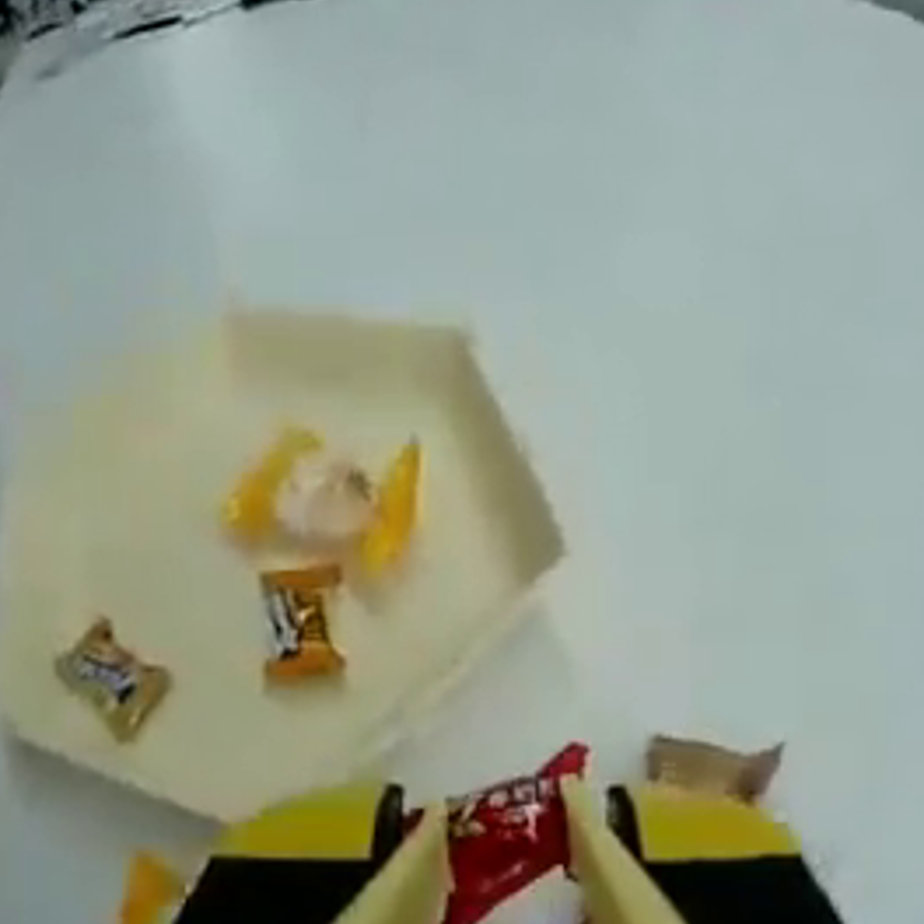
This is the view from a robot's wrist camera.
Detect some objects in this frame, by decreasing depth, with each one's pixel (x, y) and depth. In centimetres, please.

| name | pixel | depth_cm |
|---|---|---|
| yellow wrapped candy | [250, 502] | 25.8 |
| yellow wrapped candy | [390, 533] | 23.8 |
| brown wrapped candy | [302, 649] | 21.9 |
| brown wrapped candy | [124, 687] | 21.3 |
| brown wrapped candy | [687, 764] | 19.4 |

